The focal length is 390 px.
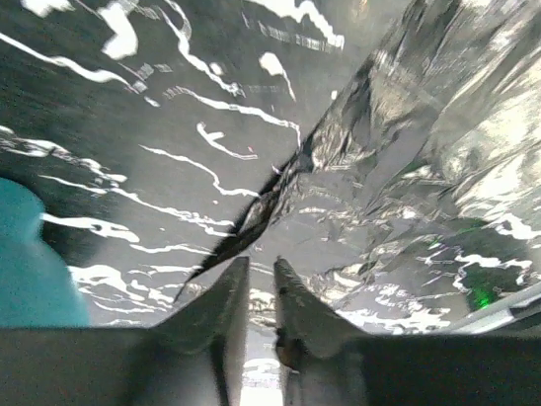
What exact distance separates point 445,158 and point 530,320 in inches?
9.64

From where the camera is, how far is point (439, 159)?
0.558ft

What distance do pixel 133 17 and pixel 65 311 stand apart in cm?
12.5

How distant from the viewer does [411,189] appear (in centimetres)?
18.5

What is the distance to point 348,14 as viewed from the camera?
0.118 meters

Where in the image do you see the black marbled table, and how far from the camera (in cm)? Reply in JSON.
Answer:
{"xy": [147, 105], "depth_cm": 13.9}

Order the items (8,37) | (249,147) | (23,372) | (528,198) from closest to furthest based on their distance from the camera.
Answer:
1. (23,372)
2. (8,37)
3. (249,147)
4. (528,198)

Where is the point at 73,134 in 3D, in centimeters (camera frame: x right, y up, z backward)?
(-7.6, 2.6, -14.7)

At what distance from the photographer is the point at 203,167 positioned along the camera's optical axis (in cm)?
16.5

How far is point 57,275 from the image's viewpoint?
0.171 meters

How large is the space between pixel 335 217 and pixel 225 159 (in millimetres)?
69

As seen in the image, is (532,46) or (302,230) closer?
(532,46)

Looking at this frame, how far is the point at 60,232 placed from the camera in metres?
0.196

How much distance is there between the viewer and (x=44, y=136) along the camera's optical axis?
147 mm

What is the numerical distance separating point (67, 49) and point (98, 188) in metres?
0.067

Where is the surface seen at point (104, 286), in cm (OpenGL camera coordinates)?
(-10.8, -5.4, -24.5)

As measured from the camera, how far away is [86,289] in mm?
245

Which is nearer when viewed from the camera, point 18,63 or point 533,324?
point 18,63

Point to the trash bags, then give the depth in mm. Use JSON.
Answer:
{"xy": [413, 164], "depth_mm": 171}
